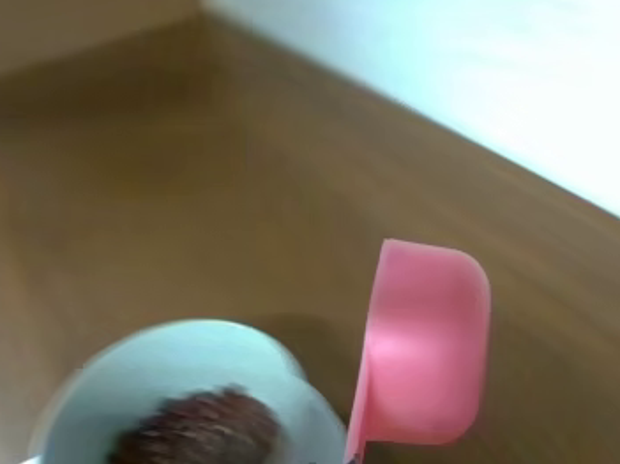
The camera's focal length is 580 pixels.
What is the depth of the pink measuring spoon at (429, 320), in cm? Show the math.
Physical size ≈ 4.2 cm
Endpoints: (409, 443), (442, 248)
Apparent size = sqrt((442 - 409)^2 + (443 - 248)^2) = 198 px
Depth = focal length * physical size / apparent size = 580 * 4.2 / 198 = 12.3 cm
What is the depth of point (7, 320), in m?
0.447
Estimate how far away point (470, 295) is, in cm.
11.9
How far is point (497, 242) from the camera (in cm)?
46.0
